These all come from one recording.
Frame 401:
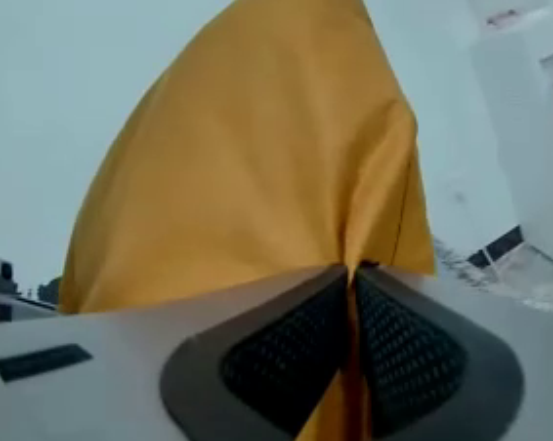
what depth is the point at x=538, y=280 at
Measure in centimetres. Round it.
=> 81cm
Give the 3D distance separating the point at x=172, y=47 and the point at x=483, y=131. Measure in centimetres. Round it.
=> 103cm
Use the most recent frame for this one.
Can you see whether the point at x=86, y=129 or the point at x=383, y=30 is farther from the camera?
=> The point at x=86, y=129
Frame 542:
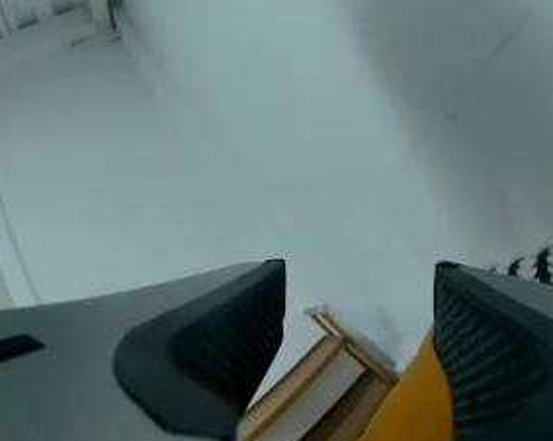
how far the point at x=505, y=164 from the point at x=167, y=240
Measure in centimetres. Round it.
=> 133cm
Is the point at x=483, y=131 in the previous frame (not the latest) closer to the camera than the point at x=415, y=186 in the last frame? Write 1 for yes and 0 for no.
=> 0
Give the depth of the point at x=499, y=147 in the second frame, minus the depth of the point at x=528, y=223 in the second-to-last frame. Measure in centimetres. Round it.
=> -53cm
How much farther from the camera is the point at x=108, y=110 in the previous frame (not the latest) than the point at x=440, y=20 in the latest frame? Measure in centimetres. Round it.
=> 55cm
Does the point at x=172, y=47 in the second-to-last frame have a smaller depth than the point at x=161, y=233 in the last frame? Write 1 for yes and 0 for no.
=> 1
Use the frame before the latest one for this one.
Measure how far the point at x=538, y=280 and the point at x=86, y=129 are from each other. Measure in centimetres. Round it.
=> 155cm
